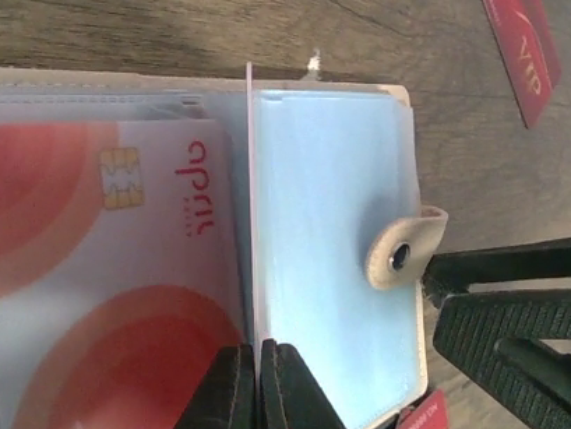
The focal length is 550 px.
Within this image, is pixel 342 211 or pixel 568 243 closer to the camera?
pixel 342 211

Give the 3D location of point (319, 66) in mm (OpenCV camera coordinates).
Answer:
(10, -44, 159)

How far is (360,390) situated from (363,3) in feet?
0.392

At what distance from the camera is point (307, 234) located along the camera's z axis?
0.462 ft

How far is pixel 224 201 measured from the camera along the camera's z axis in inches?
4.67

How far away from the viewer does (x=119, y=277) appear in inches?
3.93

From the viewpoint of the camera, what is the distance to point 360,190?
15.9 centimetres

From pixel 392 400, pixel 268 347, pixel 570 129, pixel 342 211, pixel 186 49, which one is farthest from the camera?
pixel 570 129

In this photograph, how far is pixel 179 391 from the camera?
11.0cm

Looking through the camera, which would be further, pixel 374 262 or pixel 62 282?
pixel 374 262

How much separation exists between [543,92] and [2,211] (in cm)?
26.2

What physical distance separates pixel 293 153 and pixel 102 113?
5.2 centimetres

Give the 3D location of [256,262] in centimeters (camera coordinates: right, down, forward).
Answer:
(-0.7, 1.1, 12.6)

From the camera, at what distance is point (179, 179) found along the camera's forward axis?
0.357ft

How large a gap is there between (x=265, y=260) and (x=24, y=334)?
0.056m

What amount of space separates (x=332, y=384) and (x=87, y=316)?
79mm

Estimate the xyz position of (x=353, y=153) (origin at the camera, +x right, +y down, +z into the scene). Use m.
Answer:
(0.019, -0.018, 0.156)

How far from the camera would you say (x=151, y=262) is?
0.342ft

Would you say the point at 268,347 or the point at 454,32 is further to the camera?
the point at 454,32

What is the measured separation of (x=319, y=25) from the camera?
0.159 m

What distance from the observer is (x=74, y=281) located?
94 mm

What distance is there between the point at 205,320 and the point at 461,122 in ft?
0.480

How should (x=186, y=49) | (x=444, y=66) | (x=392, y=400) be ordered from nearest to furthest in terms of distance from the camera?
(x=186, y=49), (x=392, y=400), (x=444, y=66)
